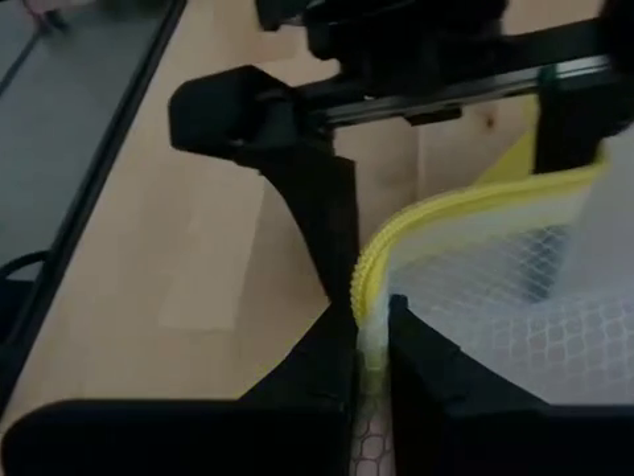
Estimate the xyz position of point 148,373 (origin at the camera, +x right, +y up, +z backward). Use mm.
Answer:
(-83, -66, -209)

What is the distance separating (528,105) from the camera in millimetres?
235

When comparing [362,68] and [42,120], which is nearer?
[362,68]

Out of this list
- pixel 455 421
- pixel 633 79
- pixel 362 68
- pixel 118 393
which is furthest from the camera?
pixel 118 393

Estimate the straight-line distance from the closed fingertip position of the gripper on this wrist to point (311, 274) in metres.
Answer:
0.11

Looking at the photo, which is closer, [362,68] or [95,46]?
[362,68]

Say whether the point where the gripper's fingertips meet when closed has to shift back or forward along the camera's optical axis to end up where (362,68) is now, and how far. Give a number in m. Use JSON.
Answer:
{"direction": "forward", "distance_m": 0.041}

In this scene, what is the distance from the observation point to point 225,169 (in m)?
0.27

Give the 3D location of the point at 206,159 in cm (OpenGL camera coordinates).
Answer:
(-7.1, 5.0, -27.5)

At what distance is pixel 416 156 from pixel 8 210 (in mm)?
1884

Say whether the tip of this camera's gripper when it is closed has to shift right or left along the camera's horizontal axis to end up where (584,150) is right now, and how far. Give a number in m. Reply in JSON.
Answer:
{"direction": "right", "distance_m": 0.070}

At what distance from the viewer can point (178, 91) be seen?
164mm

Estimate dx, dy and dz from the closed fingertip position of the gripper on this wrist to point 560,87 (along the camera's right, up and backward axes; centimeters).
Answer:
(5.7, 6.0, -0.8)

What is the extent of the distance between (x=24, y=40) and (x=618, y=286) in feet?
9.84

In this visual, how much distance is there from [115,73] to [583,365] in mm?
2246

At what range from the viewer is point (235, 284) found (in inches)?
8.77

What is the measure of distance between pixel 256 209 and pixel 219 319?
66mm

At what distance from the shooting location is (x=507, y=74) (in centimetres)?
13.8

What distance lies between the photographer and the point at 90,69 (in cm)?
204.7

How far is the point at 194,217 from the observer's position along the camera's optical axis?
0.829ft

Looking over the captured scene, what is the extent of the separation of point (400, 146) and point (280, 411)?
22.3cm

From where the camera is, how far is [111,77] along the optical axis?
77.27 inches

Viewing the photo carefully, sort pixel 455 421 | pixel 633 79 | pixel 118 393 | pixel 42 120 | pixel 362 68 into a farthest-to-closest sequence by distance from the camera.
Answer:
pixel 42 120 → pixel 118 393 → pixel 362 68 → pixel 633 79 → pixel 455 421

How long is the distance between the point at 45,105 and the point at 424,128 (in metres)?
2.24

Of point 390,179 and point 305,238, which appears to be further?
point 390,179

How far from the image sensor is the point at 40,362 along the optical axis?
8.95 inches

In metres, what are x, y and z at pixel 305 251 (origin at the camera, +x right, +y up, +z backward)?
(-0.006, -0.007, -0.222)
